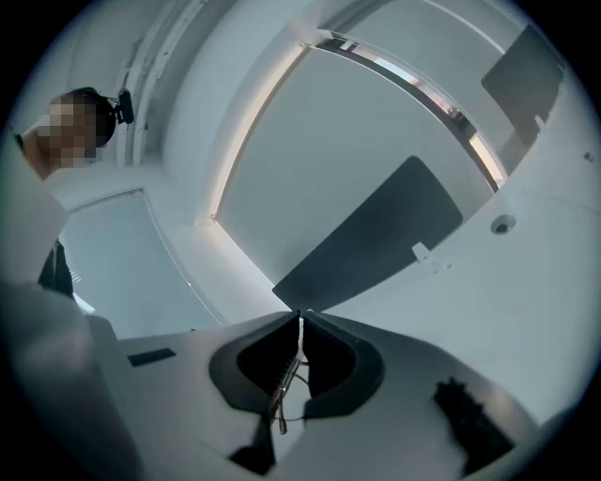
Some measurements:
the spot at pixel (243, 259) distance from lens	950 mm
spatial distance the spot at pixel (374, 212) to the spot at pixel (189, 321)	1003 mm
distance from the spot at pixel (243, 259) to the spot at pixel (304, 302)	547 mm
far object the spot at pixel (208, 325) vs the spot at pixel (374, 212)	The spot at pixel (208, 325)
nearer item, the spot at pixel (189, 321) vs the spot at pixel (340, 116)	The spot at pixel (340, 116)
